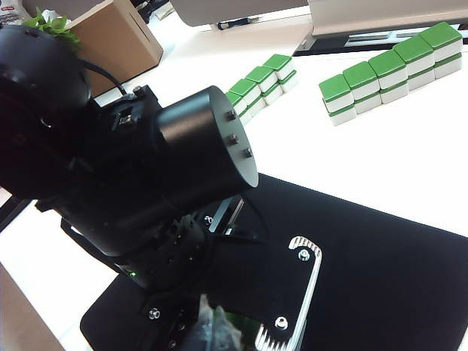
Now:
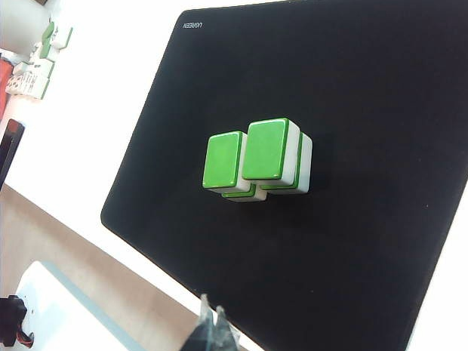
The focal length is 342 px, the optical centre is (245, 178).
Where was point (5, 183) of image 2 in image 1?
out of view
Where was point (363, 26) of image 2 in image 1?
[364, 235]
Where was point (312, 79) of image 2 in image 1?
hidden
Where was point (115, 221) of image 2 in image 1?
[95, 331]
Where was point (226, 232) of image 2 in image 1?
out of view
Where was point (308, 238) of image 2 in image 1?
out of view
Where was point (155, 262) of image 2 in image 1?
out of view
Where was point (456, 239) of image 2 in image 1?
out of view
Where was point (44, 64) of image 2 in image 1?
hidden
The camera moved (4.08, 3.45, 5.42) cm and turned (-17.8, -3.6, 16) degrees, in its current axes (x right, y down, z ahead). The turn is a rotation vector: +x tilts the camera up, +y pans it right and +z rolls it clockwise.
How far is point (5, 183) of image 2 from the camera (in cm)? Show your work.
Same point in image 1: out of view, so can't triangulate
Depth ≈ 69.8 cm
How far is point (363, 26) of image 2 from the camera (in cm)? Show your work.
Same point in image 1: (364, 235)
Lens distortion: small
Corrected for the turn = (364, 235) rotated by (17.8, 3.6, -16) degrees = (387, 90)
Parallax in y = 90 - 26 = 64 px
Pixels from centre = 90 - 178 = -88 px
Depth = (focal length · move down - pixels from centre · move ahead) / parallax = (342 · 3.45 - (-88) · 5.42) / 64 = (1179.9 - (-476.96)) / 64 = 1656.86 / 64 = 25.9 cm
